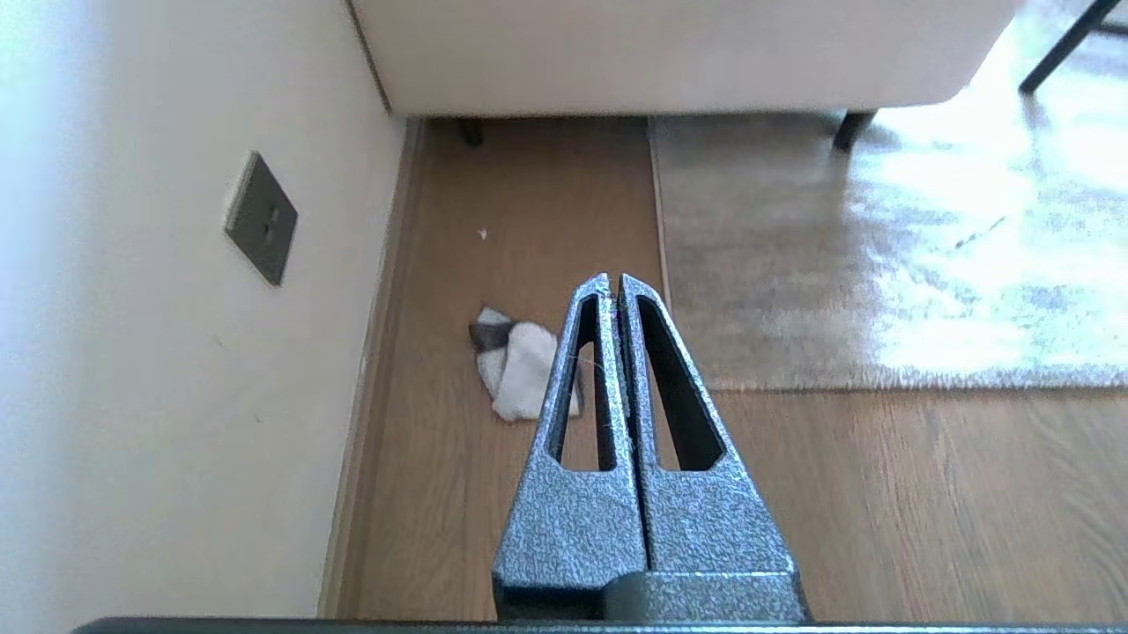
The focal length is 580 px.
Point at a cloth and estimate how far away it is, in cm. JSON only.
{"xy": [519, 370], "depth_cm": 76.3}
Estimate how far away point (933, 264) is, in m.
0.87
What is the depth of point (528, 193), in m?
0.96
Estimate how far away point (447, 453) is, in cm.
75.6
